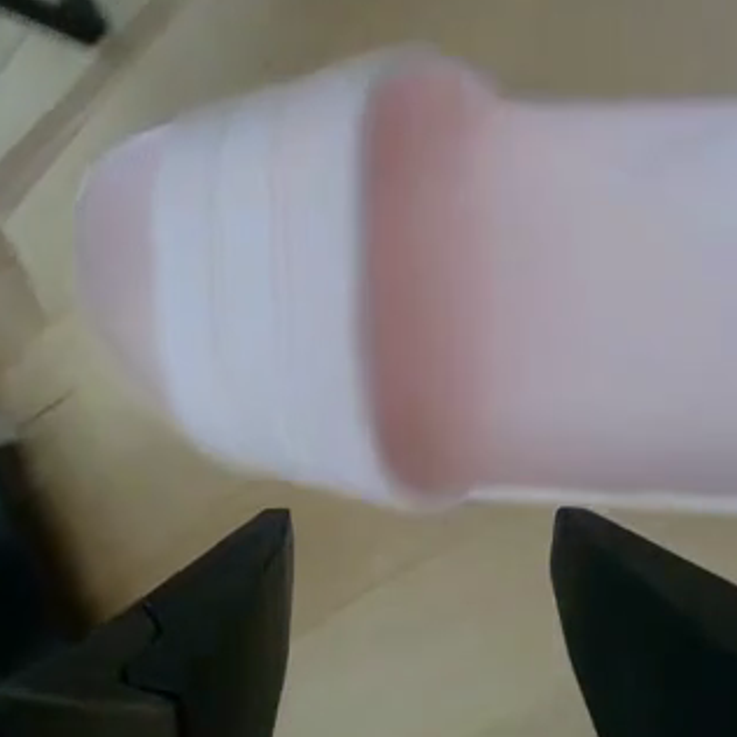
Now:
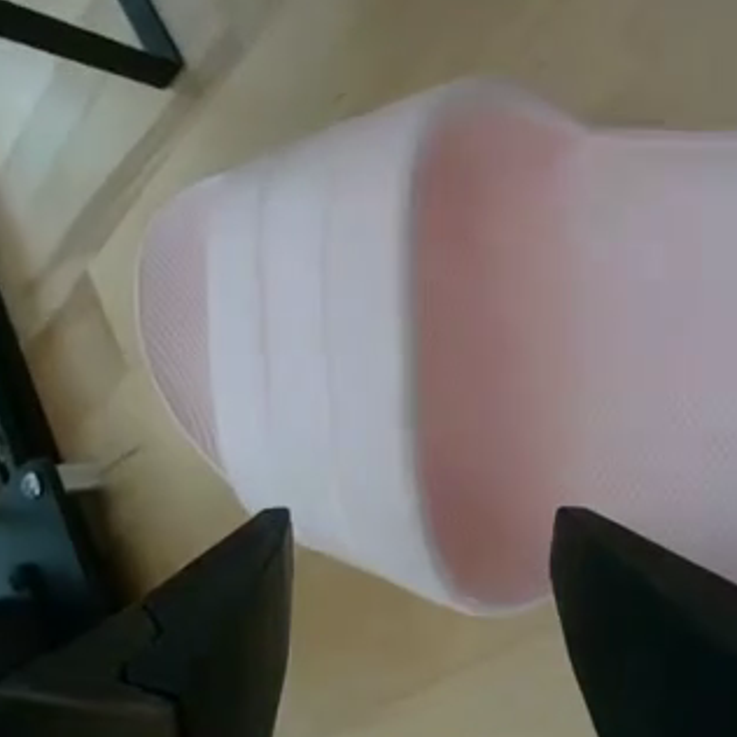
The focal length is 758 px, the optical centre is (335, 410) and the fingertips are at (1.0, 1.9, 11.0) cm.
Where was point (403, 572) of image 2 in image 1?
[355, 482]
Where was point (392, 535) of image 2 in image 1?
[347, 458]
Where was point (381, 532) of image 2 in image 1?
[335, 456]
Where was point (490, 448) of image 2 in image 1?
[427, 376]
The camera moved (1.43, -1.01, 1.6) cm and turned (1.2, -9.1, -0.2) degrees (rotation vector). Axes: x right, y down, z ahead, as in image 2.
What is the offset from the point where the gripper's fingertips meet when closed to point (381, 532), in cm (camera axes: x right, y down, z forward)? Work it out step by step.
In image 1: (335, 456)
Lens distortion: small
With the camera's turn undone = (335, 456) rotated by (-1.2, 9.1, 0.2) degrees = (456, 473)
Shift in x = 456 - 381 = 75 px
Pixels from centre = 456 - 335 = 121 px
Depth = (focal length * move right - pixels from centre * move ahead) / shift = (758 * 1.43 - 121 * 1.6) / 75 = (1083.94 - 193.6) / 75 = 890.34 / 75 = 11.9 cm
Right of the camera = (x - centre x) * depth / focal length = (381 - 335) * 11.9 / 758 = 0.7 cm
Down from the camera = (y - centre y) * depth / focal length = (532 - 410) * 11.9 / 758 = 1.9 cm
From the fingertips = (right, down, depth) - fingertips = (0.7, 1.9, 11.9) - (1.0, 1.9, 11.0) = (-0.3, 0.0, 0.9) cm
Is that point where the fingertips would close? maybe
